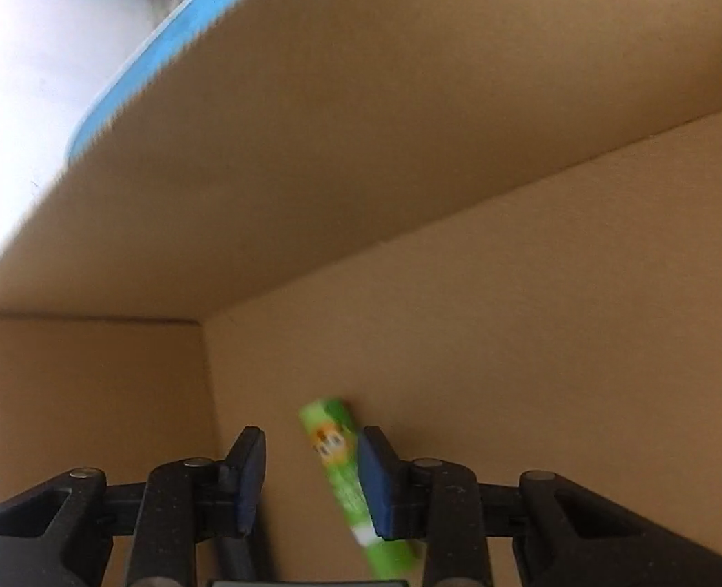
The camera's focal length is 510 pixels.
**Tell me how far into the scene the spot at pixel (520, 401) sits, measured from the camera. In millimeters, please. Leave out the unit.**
157

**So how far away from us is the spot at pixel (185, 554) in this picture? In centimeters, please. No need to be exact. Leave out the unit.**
6

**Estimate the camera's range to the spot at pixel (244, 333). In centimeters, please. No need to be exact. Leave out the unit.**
22

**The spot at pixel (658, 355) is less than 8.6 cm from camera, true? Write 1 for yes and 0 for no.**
0

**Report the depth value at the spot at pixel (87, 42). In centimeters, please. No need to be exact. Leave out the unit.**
93

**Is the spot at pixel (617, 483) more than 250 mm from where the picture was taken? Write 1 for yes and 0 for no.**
0

